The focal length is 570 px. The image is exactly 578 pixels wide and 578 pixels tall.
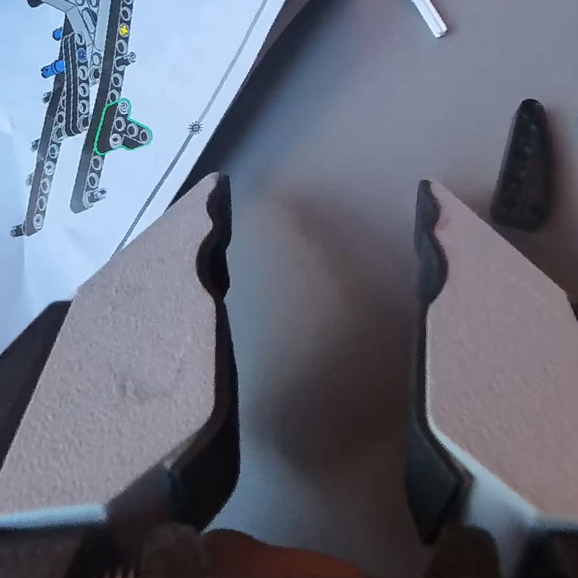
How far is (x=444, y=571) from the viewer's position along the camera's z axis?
6.0cm

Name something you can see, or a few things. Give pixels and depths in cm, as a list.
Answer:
- open instruction booklet (60, 14): 16.9 cm
- loose white pin (425, 5): 17.5 cm
- black curved beam (524, 167): 15.7 cm

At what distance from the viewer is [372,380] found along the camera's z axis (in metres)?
0.155

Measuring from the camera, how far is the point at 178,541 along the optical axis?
0.208ft

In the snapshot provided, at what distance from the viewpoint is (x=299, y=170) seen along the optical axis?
170mm

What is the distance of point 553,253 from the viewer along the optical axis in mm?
159
